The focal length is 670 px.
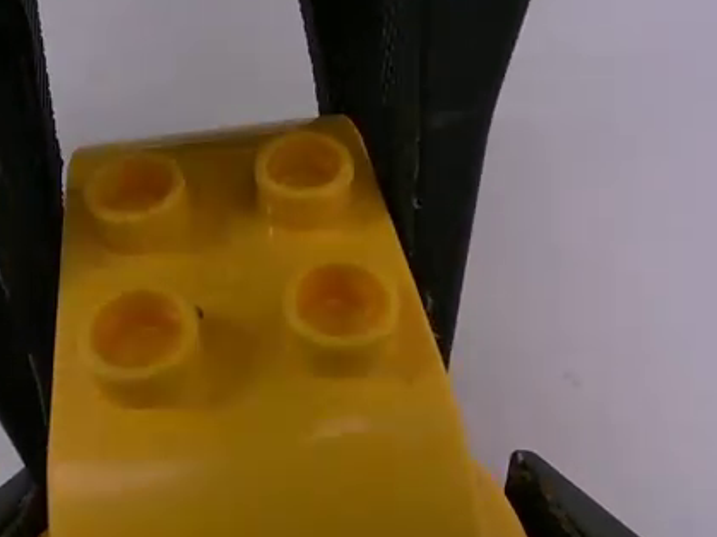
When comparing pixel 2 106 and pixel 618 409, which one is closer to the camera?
pixel 2 106

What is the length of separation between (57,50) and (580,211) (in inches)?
5.57

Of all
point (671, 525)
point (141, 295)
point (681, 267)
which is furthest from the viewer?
point (681, 267)

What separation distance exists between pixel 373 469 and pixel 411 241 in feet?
0.083

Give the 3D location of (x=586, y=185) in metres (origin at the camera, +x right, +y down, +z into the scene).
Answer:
(0.050, -0.019, 0.155)

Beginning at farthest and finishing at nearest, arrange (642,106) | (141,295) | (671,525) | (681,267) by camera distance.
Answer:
(642,106) → (681,267) → (671,525) → (141,295)

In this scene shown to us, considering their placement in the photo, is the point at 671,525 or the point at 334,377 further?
the point at 671,525

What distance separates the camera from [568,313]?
0.133 m

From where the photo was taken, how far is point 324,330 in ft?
0.200

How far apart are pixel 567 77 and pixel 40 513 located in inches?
6.24

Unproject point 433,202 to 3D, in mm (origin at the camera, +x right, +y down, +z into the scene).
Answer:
(8, -7, 71)

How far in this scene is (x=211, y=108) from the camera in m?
0.164

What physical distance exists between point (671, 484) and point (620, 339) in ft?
0.090

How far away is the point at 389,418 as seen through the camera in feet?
0.194

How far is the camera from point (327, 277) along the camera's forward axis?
0.208 ft

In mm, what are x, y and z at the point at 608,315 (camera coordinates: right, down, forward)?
(47, 9, 133)

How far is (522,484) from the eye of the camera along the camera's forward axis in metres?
0.086

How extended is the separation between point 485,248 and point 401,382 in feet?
0.278

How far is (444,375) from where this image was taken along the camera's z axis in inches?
2.45

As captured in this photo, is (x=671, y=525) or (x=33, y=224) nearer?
(x=33, y=224)

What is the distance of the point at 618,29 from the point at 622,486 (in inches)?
5.29

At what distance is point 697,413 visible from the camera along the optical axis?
122 millimetres

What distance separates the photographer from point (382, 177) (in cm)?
7.4
